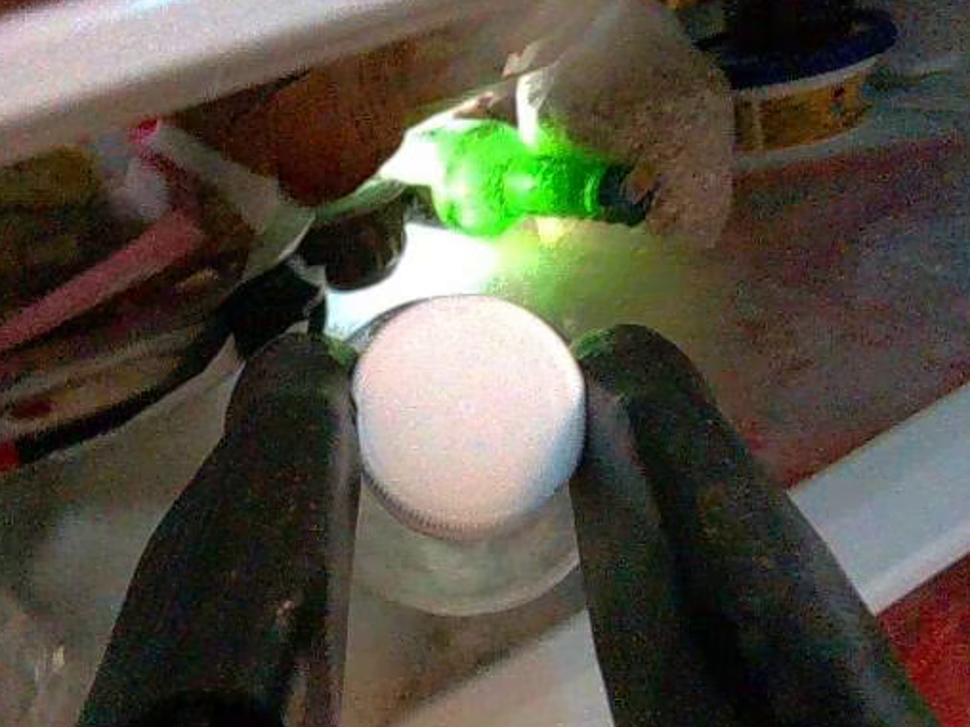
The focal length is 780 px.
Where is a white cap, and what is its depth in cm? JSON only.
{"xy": [466, 382], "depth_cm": 9.1}
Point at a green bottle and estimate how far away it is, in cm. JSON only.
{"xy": [501, 178], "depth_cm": 42.9}
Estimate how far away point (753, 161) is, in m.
0.444
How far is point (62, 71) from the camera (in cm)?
6.8
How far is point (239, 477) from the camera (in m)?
0.068
